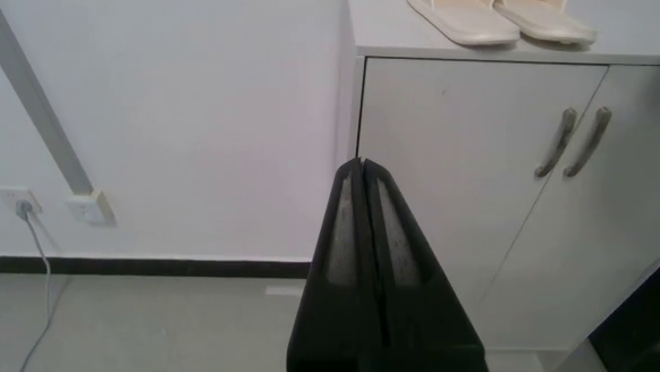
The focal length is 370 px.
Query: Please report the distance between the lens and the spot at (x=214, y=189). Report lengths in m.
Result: about 0.880 m
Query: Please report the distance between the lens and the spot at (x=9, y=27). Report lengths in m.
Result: about 0.646 m
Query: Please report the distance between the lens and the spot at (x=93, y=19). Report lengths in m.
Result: about 0.640 m
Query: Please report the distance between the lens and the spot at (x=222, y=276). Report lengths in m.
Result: about 1.066 m
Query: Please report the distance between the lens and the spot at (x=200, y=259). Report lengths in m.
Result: about 1.031 m
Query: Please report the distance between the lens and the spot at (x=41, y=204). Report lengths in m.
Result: about 0.895 m
